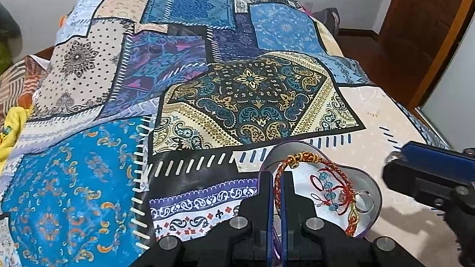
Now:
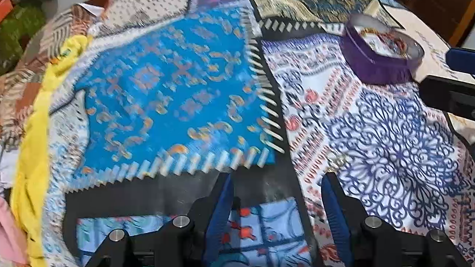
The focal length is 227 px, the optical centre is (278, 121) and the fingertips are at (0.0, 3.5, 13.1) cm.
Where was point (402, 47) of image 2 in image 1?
[347, 191]
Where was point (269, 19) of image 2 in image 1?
[160, 158]
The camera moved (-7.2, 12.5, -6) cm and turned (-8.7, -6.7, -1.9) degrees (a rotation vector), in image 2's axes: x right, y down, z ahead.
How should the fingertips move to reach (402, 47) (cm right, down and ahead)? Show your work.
Match in image 1: (347, 191)
Lens distortion: too large to triangulate
Depth ≈ 22.7 cm
Right of the camera ≈ 14.5 cm
Down from the camera ≈ -8.8 cm
Offset = (right, down, depth) − fingertips = (14.5, -8.8, 22.7) − (0.0, 3.5, 13.1) = (14.5, -12.3, 9.6) cm
Would closing now pinch that exact spot? no
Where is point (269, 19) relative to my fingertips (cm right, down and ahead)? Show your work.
Match in image 1: (160, 158)
Lens distortion: too large to triangulate
Depth ≈ 25.7 cm
Right of the camera ≈ -1.1 cm
Down from the camera ≈ -12.5 cm
Offset = (right, down, depth) − fingertips = (-1.1, -12.5, 25.7) − (0.0, 3.5, 13.1) = (-1.1, -16.0, 12.6) cm
Would closing now pinch that exact spot? no
